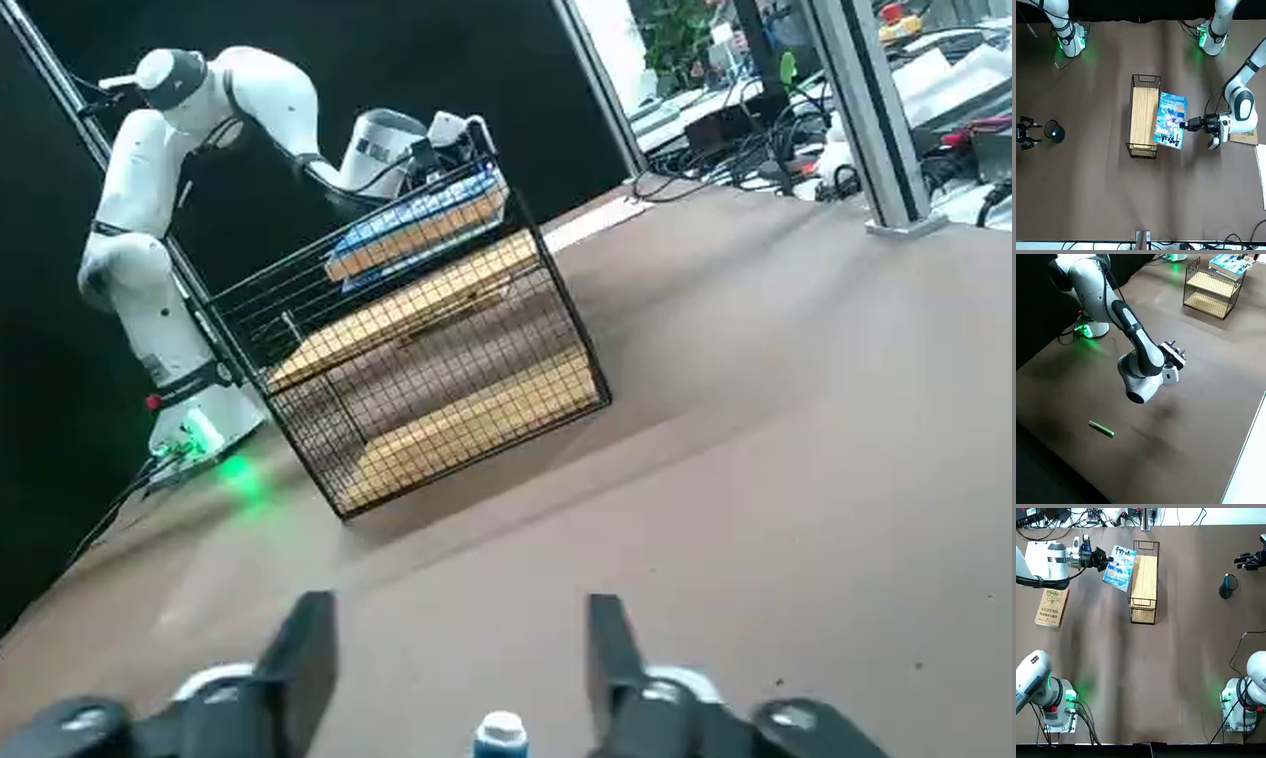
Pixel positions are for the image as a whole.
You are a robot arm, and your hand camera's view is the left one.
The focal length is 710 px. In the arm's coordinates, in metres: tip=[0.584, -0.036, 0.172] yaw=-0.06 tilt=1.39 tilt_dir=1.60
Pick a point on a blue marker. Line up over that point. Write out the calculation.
Blue marker: pixel (500, 738)
Going straight down, the gripper lands at: (532, 728)
Offset right in the image: about -0.007 m
Offset up in the image: about -0.002 m
Image right, in the arm's axes = (cos(yaw), sin(yaw)) = (cos(-0.06), sin(-0.06)) = (0.998, -0.060)
Image up, in the arm's axes = (-sin(yaw), cos(yaw)) = (0.060, 0.998)
Move = offset right * image right + offset up * image up = -0.007 * (0.998, -0.060) + (-0.002) * (0.060, 0.998) = (-0.007, -0.002) m
New position = tip + move = (0.584, -0.036) + (-0.007, -0.002) = (0.577, -0.038) m
Distance to move = sqrt((-0.007)^2 + (-0.002)^2) = 0.007 m
Already lined up (within 0.02 m)? 0.007 < 0.02, so yes
